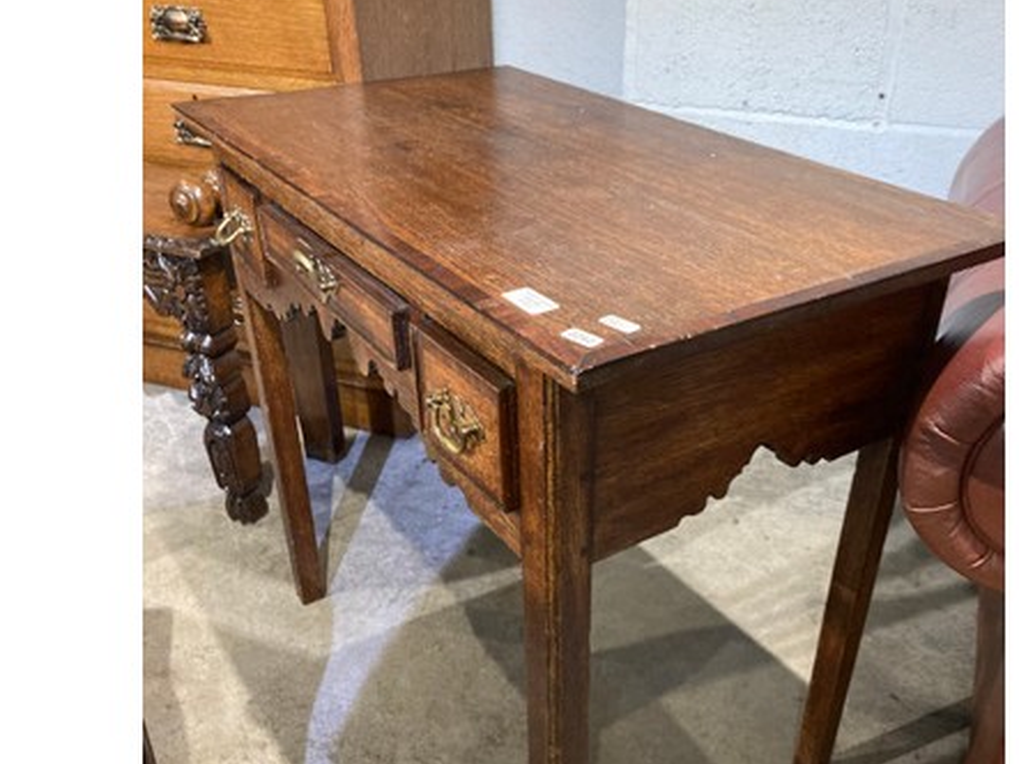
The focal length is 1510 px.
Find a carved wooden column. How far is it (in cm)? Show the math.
Pixel: (210, 360)
Edges: (175, 238), (254, 521)
Size in pixels = sqrt((254 - 175)^2 + (521 - 238)^2) = 294 px
Actual size: about 47.6 cm
Depth = focal length * actual size / size in pixels = 1510 * 47.6 / 294 = 244.5 cm
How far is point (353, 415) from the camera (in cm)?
295.4
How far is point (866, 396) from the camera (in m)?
1.62
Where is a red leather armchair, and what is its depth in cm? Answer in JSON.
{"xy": [969, 507], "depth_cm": 158.2}
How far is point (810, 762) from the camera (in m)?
2.01
